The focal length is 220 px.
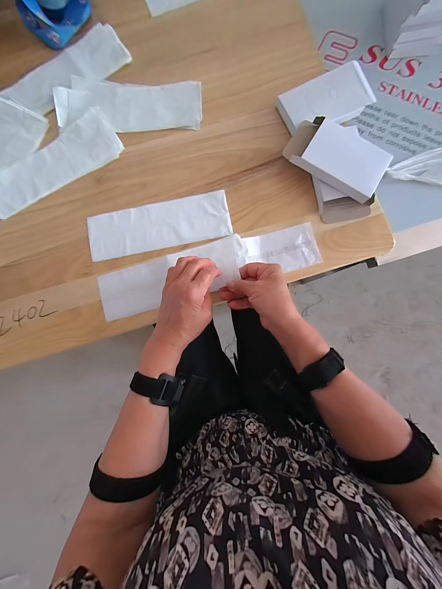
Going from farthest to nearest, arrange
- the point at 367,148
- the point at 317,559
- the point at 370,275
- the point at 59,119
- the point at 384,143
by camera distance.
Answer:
the point at 370,275, the point at 384,143, the point at 59,119, the point at 367,148, the point at 317,559

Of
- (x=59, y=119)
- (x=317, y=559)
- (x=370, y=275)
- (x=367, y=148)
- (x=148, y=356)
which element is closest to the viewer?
(x=317, y=559)

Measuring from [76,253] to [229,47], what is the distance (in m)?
0.498

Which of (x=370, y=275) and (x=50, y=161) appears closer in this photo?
(x=50, y=161)

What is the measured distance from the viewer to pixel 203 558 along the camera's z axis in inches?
5.89

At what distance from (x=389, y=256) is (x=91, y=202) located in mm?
574

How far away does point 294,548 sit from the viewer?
144 mm

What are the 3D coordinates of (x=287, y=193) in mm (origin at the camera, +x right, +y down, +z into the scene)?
(118, -181, 393)

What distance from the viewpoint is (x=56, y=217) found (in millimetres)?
405

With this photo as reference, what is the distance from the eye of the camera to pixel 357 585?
12.5 cm

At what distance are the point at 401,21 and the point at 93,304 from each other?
76.2 centimetres

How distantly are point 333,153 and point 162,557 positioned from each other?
50.5 cm

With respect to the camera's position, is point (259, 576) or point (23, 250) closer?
point (259, 576)

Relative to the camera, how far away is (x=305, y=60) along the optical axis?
1.351ft

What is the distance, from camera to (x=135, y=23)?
428 millimetres

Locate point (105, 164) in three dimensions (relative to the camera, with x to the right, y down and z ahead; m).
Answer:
(-0.211, -0.239, 0.405)

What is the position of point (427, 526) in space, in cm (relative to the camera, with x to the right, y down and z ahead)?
(16.6, 18.6, 17.7)

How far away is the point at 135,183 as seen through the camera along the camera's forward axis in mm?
409

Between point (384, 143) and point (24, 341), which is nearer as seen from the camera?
point (24, 341)

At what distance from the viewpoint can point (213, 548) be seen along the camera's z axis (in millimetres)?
155

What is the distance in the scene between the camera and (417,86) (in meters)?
0.448

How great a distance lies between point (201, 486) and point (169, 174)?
45.6 cm

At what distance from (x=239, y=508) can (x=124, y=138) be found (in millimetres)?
543
